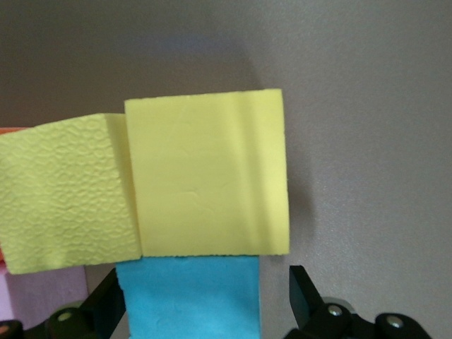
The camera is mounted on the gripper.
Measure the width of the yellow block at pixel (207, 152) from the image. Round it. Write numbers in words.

six centimetres

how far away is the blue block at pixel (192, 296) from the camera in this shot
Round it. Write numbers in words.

eleven centimetres

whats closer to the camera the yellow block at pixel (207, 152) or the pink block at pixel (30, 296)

the yellow block

